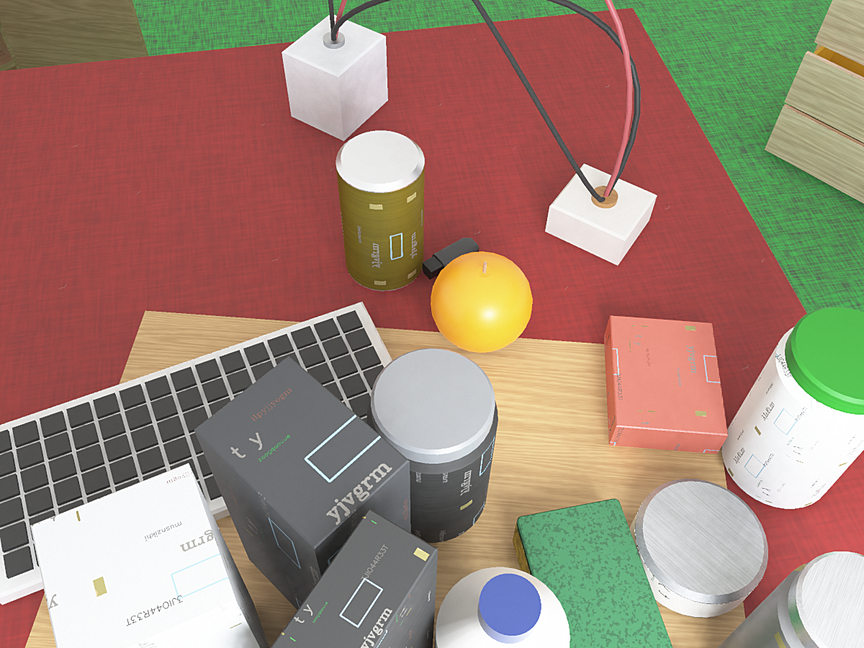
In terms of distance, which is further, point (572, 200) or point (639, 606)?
point (572, 200)

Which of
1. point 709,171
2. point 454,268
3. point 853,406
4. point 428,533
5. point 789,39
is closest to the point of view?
point 853,406

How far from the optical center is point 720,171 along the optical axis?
799 mm

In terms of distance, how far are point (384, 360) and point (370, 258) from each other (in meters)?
0.08

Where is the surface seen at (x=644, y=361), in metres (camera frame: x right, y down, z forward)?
(0.159, 0.028, 0.632)

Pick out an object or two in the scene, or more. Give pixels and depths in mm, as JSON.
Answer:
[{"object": "plug", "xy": [448, 255], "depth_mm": 710}, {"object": "can", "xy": [699, 547], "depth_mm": 539}]

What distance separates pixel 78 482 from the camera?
0.58 meters

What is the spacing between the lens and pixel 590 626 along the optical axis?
1.669ft

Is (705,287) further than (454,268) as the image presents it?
Yes

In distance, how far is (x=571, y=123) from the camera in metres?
0.84

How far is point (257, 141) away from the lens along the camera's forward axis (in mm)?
815

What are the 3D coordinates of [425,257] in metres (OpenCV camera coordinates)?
(-0.006, -0.058, 0.729)

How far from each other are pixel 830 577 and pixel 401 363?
25.4cm

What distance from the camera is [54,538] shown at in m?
0.37

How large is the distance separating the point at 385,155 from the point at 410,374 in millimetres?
199

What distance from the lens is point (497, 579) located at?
0.41 metres

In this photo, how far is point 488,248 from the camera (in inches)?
29.00

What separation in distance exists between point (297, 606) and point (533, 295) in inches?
12.39
